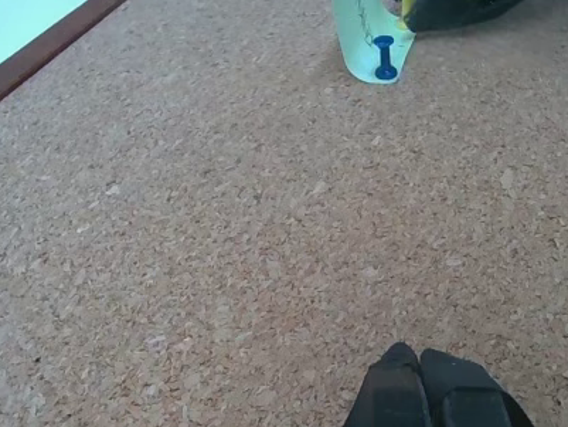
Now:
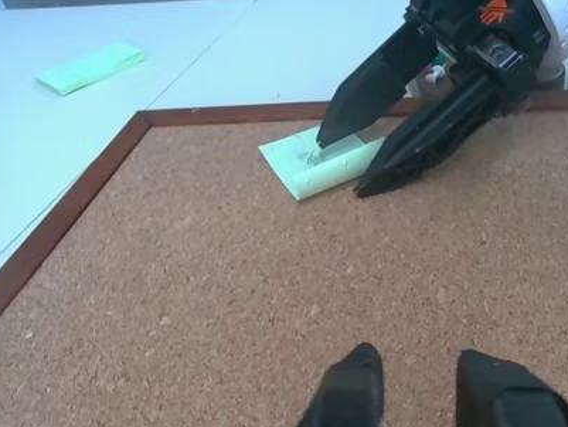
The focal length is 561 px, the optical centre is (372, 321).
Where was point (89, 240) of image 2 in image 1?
[44, 95]
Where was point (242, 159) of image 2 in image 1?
[255, 14]
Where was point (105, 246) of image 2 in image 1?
[62, 102]
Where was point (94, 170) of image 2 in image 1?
[70, 22]
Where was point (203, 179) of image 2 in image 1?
[200, 34]
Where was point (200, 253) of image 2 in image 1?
[178, 113]
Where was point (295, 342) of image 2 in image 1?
[285, 227]
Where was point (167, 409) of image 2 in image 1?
[88, 303]
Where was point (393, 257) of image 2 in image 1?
[440, 127]
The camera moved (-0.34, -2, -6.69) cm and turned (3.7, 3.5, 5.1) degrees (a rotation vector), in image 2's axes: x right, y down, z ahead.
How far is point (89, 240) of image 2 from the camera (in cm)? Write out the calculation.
In image 1: (44, 95)
Lens distortion: small
Corrected for the turn = (44, 95) rotated by (-3.7, -3.5, -5.1) degrees = (-13, 160)
Shift in x = -13 - 89 = -102 px
Pixels from centre = -13 - 372 = -385 px
Depth = (focal length × move right - pixels from centre × move ahead) / shift = (561 × (-0.34) - (-385) × (-6.69)) / (-102) = (-190.74 - 2575.65) / (-102) = -2766.39 / (-102) = 27.1 cm
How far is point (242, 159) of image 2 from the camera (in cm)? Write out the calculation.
In image 1: (255, 14)
Lens distortion: small
Corrected for the turn = (255, 14) rotated by (-3.7, -3.5, -5.1) degrees = (198, 68)
Shift in y = 68 - 159 = -91 px
Pixels from centre = 68 - 321 = -253 px
Depth = (focal length × move down - pixels from centre × move ahead) / shift = (561 × (-2) - (-253) × (-6.69)) / (-91) = (-1122 - 1692.57) / (-91) = -2814.57 / (-91) = 30.9 cm
